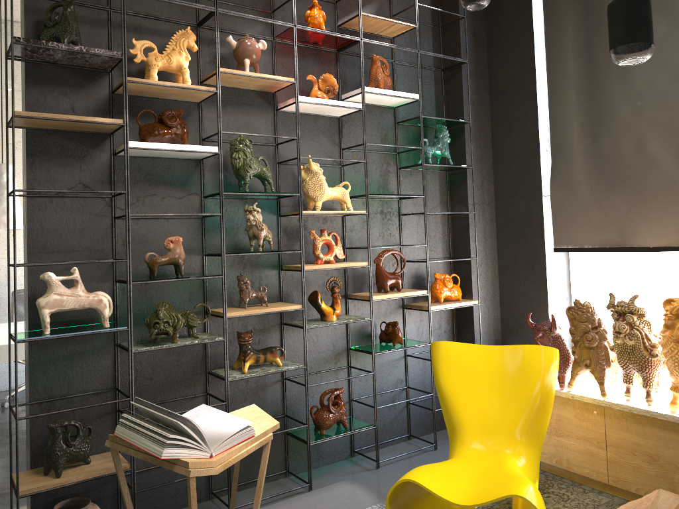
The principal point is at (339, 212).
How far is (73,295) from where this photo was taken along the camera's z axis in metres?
2.80

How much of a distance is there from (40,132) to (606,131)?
11.0ft

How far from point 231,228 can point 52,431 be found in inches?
54.5

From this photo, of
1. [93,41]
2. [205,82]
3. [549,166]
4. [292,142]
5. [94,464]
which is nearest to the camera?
[94,464]

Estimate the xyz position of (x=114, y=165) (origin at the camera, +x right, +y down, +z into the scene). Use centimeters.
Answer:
(-120, -25, 312)

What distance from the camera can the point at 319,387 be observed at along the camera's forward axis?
378 cm

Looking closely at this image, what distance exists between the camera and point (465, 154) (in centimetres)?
443

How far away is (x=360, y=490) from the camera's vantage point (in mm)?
3385

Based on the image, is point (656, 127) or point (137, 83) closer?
point (137, 83)

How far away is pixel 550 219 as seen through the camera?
13.9 feet

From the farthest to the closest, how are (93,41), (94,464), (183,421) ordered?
(93,41) → (94,464) → (183,421)

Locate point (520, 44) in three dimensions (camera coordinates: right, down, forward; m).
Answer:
(1.35, -1.25, 4.37)

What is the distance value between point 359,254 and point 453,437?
56.1 inches

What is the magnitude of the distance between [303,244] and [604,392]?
1844mm

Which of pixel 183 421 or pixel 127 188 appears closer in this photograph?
pixel 183 421

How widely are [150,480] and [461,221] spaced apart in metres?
2.72

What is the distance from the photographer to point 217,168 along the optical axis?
3.47 meters

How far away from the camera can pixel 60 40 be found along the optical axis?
288cm

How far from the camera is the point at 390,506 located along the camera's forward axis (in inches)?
99.2

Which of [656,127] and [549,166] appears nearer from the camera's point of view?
[656,127]

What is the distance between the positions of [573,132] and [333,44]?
1.74 metres

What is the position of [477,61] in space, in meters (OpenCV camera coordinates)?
(1.07, -1.17, 4.56)

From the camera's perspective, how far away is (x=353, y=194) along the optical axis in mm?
4028
